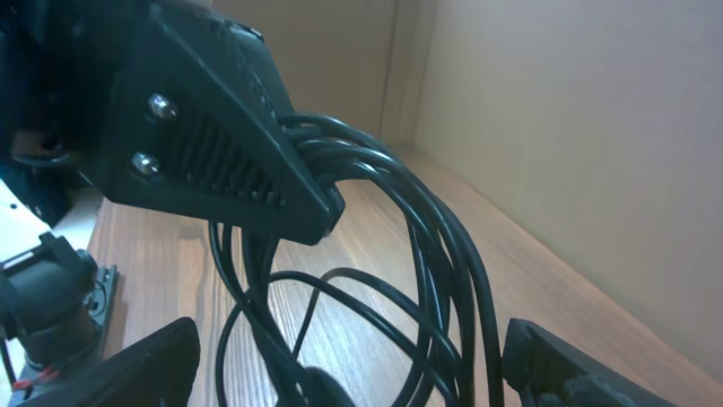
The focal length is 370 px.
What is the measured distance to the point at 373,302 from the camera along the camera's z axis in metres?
0.55

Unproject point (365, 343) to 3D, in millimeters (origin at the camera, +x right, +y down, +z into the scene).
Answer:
(10, 188, 489)

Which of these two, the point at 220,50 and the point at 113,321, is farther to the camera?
the point at 113,321

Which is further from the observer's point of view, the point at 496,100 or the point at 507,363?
the point at 496,100

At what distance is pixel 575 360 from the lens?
0.07 metres

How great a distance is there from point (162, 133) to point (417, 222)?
8.4 cm

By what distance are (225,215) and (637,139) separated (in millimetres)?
638

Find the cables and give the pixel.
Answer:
(445, 260)

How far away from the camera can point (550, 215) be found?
2.294 ft

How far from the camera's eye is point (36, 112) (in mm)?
110

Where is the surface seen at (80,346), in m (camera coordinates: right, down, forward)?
(-0.311, 0.161, 0.406)

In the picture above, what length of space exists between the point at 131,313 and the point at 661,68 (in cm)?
80.9

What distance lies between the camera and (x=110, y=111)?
11.2cm

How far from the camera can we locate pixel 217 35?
0.384 feet

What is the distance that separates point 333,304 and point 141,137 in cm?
46.3

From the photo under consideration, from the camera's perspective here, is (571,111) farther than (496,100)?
No

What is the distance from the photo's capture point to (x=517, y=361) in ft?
0.29

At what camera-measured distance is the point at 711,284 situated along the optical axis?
1.593 ft
